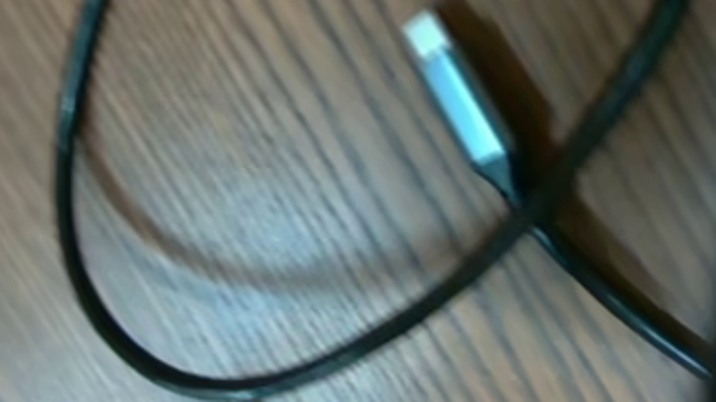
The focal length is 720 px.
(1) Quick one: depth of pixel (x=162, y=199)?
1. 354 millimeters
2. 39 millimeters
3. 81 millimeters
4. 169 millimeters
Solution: 4. 169 millimeters
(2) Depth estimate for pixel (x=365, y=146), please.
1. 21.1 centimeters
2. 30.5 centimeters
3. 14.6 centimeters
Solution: 3. 14.6 centimeters
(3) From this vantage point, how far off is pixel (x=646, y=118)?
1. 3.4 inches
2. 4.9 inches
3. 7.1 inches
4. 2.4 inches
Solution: 2. 4.9 inches
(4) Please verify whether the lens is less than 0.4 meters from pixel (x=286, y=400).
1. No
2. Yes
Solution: 2. Yes
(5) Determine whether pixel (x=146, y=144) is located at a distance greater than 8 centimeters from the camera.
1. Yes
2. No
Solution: 1. Yes
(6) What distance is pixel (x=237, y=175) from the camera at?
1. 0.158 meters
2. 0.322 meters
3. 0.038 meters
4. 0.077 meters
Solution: 1. 0.158 meters
